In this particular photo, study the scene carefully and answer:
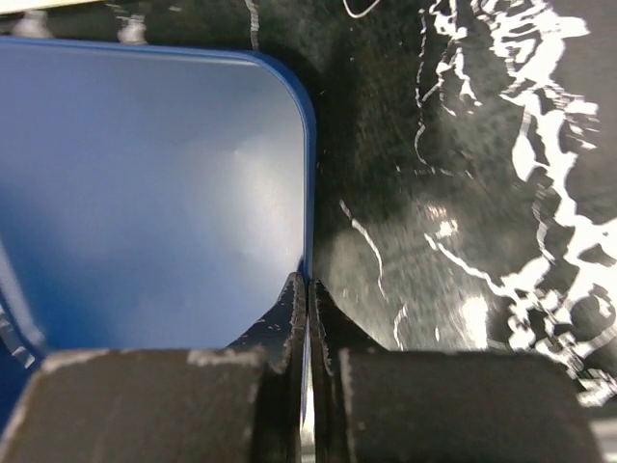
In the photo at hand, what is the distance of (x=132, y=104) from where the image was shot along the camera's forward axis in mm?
152

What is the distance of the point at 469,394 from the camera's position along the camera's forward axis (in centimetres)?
3.2

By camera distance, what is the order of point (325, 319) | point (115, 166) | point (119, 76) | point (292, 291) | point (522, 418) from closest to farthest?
point (522, 418), point (325, 319), point (292, 291), point (119, 76), point (115, 166)

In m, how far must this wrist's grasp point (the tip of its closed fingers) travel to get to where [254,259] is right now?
0.040

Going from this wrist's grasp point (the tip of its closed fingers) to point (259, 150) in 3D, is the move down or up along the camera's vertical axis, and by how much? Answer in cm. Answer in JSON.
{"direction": "up", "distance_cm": 5.3}

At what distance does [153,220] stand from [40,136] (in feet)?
0.199

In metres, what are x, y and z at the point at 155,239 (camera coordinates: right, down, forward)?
(-0.077, 0.002, 0.185)

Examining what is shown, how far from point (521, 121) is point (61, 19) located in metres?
0.175

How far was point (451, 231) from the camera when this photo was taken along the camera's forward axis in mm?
157

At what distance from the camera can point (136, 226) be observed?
0.599 ft

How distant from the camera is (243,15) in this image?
13.1 cm

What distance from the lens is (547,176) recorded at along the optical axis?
0.140 m

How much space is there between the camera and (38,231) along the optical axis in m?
0.196

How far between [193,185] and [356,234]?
7.5 centimetres

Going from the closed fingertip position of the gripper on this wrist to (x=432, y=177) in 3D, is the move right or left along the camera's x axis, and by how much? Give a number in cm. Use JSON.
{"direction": "right", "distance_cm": 4.9}

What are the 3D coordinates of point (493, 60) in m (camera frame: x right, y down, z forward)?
(0.061, -0.059, 0.125)

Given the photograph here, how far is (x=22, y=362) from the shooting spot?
0.246 metres

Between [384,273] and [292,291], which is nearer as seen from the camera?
[292,291]

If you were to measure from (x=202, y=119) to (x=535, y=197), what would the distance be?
5.26 inches

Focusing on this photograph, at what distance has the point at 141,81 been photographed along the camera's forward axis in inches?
5.79

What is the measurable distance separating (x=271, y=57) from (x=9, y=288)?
208mm

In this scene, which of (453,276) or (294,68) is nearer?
(294,68)

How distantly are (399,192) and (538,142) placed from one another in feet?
0.171

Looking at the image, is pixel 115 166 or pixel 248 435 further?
pixel 115 166

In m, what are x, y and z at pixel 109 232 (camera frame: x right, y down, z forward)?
(-0.102, -0.001, 0.188)

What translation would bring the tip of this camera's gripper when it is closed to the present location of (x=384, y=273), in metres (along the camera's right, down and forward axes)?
(0.035, -0.002, 0.023)

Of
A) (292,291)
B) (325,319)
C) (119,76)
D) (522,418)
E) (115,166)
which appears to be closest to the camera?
(522,418)
